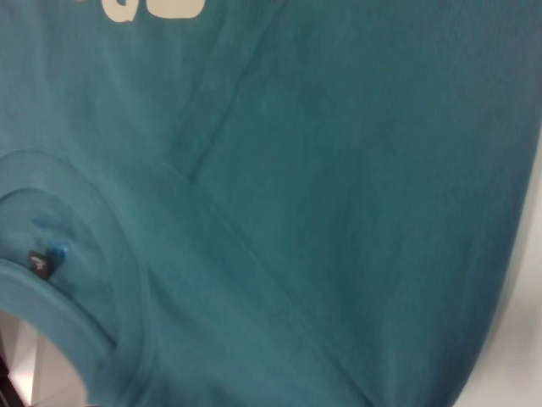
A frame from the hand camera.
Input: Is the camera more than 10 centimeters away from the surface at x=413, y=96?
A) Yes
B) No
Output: A) Yes
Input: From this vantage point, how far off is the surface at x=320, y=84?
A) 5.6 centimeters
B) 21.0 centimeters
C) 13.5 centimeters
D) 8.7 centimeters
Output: B) 21.0 centimeters
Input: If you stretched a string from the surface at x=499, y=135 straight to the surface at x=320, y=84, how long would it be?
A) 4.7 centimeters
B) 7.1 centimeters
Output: B) 7.1 centimeters
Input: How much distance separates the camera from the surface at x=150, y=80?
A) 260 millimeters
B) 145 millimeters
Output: A) 260 millimeters
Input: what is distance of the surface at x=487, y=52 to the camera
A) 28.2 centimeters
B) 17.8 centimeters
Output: B) 17.8 centimeters
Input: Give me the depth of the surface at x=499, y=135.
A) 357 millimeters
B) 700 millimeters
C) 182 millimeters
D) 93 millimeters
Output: C) 182 millimeters
